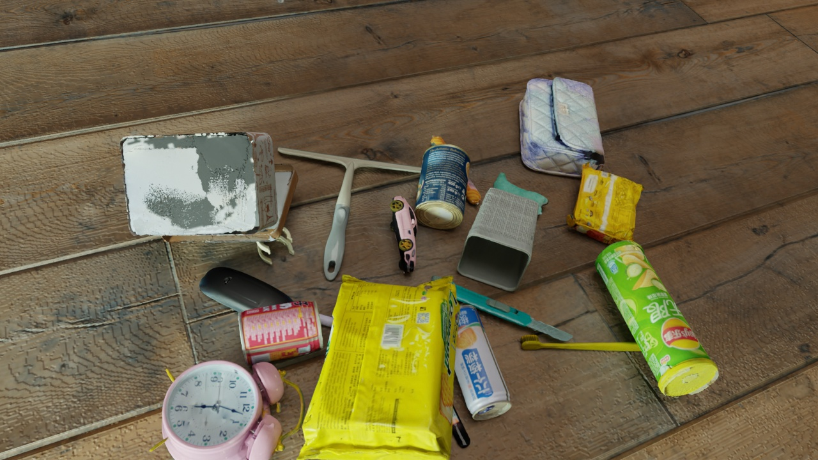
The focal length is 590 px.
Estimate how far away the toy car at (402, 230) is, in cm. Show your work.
Opposite edges: (402, 196), (404, 273)
Actual span across the line of sight ≈ 11.1 cm
Span in pixels = √((404 − 402)² + (273 − 196)²) = 77 px
Distance from the camera = focal length × actual span / span in pixels = 590 × 11.1 / 77 = 85.1 cm
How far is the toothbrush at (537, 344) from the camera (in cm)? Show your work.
Opposite edges: (520, 342), (637, 344)
Actual span across the line of sight ≈ 15.8 cm
Span in pixels = √((637 − 520)² + (344 − 342)²) = 117 px
Distance from the camera = focal length × actual span / span in pixels = 590 × 15.8 / 117 = 79.7 cm
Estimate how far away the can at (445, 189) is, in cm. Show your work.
Opposite edges: (451, 144), (436, 229)
Actual span across the line of sight ≈ 13.0 cm
Span in pixels = √((451 − 436)² + (229 − 144)²) = 86 px
Distance from the camera = focal length × actual span / span in pixels = 590 × 13.0 / 86 = 89.2 cm
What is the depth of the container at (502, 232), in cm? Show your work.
Opposite edges: (517, 195), (487, 284)
Actual span across the line of sight ≈ 13.5 cm
Span in pixels = √((517 − 487)² + (284 − 195)²) = 94 px
Distance from the camera = focal length × actual span / span in pixels = 590 × 13.5 / 94 = 84.7 cm
